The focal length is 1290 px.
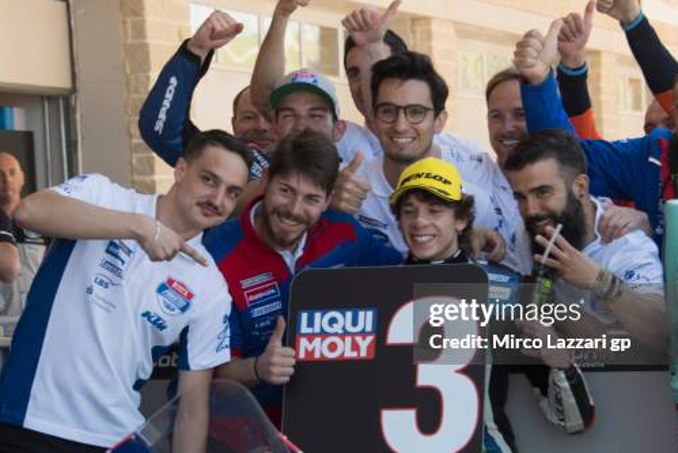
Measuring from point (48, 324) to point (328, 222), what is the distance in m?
1.08

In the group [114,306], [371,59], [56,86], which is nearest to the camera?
[114,306]

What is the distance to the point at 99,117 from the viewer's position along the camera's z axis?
417 inches

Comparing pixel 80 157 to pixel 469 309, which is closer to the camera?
pixel 469 309

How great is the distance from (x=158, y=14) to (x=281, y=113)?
5661 mm

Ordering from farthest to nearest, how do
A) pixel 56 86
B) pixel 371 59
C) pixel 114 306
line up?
pixel 56 86
pixel 371 59
pixel 114 306

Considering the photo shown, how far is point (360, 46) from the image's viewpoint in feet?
18.5

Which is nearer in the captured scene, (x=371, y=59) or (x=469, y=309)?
(x=469, y=309)

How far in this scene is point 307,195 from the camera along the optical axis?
4.34 m

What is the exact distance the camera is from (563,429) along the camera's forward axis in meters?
4.15

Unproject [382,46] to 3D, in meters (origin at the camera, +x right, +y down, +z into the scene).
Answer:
(0.19, -0.79, 5.64)

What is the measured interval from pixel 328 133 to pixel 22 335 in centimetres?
163

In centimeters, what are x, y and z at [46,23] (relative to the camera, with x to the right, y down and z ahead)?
(-235, -163, 1036)

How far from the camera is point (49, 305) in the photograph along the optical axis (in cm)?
404

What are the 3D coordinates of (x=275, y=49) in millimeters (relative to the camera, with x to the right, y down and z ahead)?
(-281, -776, 5655)

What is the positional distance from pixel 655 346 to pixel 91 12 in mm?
7462

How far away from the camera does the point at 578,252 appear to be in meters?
3.94

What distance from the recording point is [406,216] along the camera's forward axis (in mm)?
4285

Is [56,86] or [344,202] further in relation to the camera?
[56,86]

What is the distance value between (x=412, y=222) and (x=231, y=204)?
61 cm

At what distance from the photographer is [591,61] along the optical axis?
56.8ft

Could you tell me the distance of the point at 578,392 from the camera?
13.3 feet

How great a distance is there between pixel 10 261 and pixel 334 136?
2301mm
